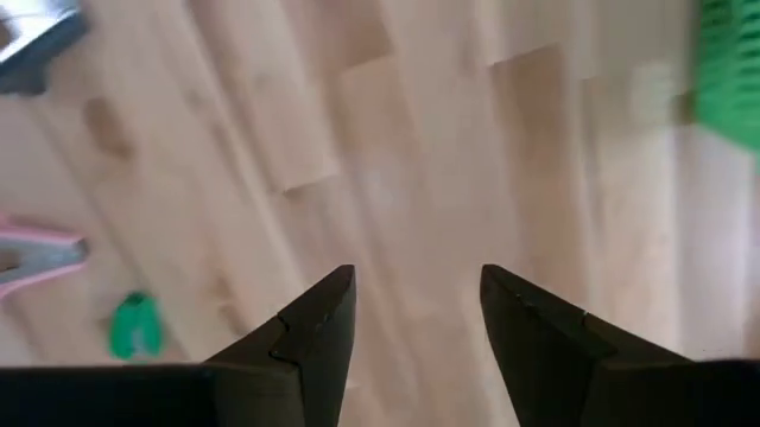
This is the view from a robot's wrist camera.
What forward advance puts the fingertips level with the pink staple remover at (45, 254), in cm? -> The pink staple remover at (45, 254): 8.7 cm.
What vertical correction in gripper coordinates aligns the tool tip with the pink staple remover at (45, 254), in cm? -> You'd move 3.6 cm down.
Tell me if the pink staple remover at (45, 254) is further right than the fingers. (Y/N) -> N
